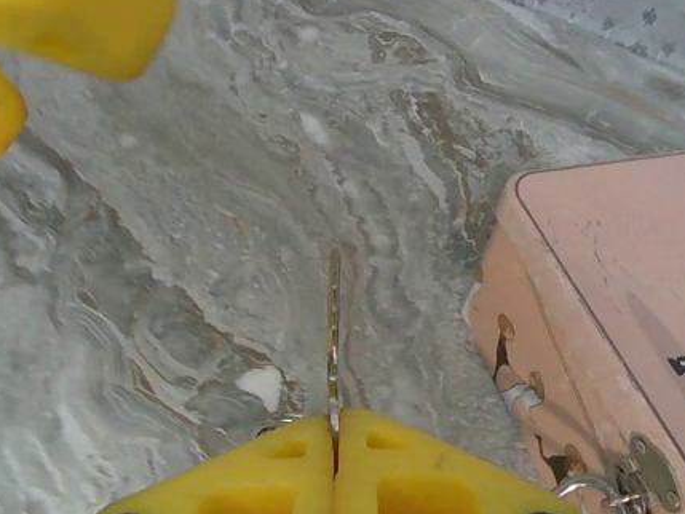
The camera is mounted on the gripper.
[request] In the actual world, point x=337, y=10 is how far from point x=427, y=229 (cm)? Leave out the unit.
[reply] 23.5
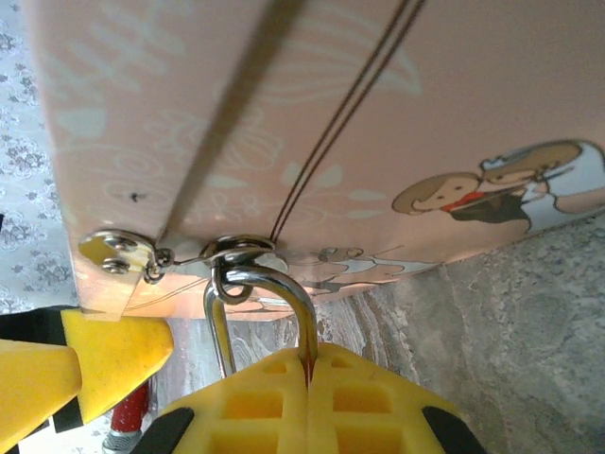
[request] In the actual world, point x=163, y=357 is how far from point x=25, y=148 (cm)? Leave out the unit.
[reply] 57.9
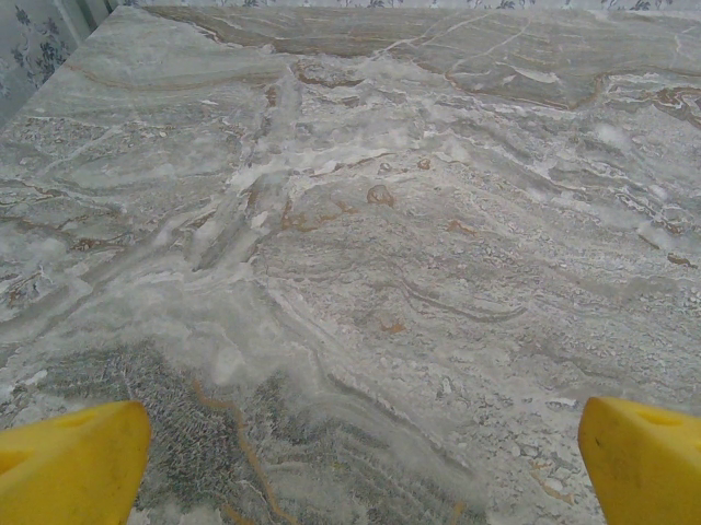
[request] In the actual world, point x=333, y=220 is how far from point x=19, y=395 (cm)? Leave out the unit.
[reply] 14.4
